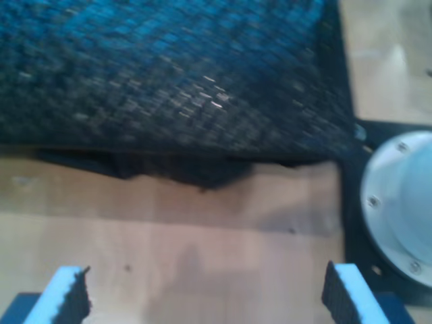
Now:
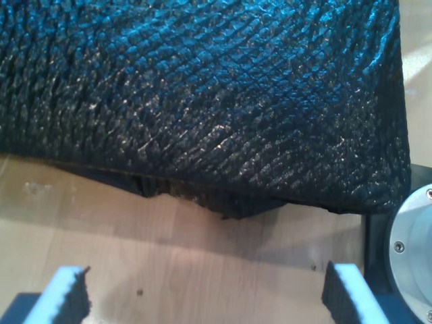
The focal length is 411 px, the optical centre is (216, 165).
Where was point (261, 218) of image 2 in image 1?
[239, 187]
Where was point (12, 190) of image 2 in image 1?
[2, 186]
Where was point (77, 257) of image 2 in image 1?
[65, 241]
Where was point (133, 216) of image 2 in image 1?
[115, 198]
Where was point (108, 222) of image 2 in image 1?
[92, 206]
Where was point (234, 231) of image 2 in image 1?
[213, 202]
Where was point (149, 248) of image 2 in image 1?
[132, 226]
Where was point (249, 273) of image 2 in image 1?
[231, 241]
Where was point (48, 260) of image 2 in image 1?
[39, 246]
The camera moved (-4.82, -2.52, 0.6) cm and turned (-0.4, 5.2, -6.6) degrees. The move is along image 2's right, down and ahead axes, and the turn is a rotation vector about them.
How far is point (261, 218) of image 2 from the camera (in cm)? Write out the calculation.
In image 1: (239, 187)
Lens distortion: small
With the camera's turn undone = (239, 187) rotated by (0.4, -5.2, 6.6) degrees = (199, 184)
Disparity in x = 199 - 261 = -62 px
Pixels from centre = 199 - 216 = -17 px
Depth = (focal length * move right - pixels from centre * move ahead) / disparity = (411 * (-4.82) - (-17) * 0.6) / (-62) = (-1981.02 - (-10.2)) / (-62) = -1970.82 / (-62) = 31.8 cm
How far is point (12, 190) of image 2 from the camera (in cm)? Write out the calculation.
In image 1: (2, 186)
Lens distortion: small
With the camera's turn undone = (2, 186) rotated by (0.4, -5.2, 6.6) degrees = (-49, 156)
Disparity in x = -49 - 12 = -61 px
Pixels from centre = -49 - 216 = -265 px
Depth = (focal length * move right - pixels from centre * move ahead) / disparity = (411 * (-4.82) - (-265) * 0.6) / (-61) = (-1981.02 - (-159)) / (-61) = -1822.02 / (-61) = 29.9 cm
